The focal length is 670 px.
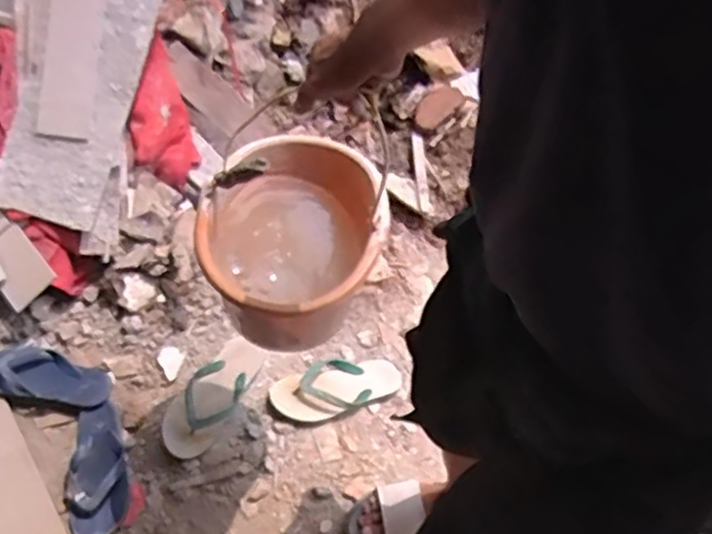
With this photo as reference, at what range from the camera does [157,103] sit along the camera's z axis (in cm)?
144.0

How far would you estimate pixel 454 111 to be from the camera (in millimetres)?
1777

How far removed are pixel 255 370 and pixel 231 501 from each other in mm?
253

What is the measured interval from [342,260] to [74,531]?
660mm

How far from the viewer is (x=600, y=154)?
29.9 centimetres

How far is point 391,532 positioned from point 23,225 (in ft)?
2.95

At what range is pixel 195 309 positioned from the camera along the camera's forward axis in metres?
1.33

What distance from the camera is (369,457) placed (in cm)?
123.2

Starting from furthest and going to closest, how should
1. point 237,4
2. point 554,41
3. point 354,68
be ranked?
1. point 237,4
2. point 354,68
3. point 554,41

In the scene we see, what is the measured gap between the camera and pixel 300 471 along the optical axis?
1.20 m

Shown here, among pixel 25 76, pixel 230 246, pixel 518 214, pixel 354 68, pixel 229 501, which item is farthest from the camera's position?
pixel 25 76

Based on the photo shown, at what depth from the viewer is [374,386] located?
1317 millimetres

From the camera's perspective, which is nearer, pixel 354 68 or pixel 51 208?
pixel 354 68

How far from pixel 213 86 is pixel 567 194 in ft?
4.47

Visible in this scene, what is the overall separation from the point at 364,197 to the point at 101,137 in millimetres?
622

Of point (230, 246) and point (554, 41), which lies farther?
point (230, 246)

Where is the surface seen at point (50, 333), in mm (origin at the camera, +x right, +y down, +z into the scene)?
(-605, 129, 1265)

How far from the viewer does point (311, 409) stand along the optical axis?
125.1cm

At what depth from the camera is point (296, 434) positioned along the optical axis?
1228 mm

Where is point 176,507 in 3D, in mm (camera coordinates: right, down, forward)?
(-320, 429, 1135)

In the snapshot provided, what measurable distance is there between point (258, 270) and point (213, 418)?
0.42m

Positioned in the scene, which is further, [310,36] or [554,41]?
[310,36]

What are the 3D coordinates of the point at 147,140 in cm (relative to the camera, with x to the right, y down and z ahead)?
(-43.4, -26.2, 139.6)
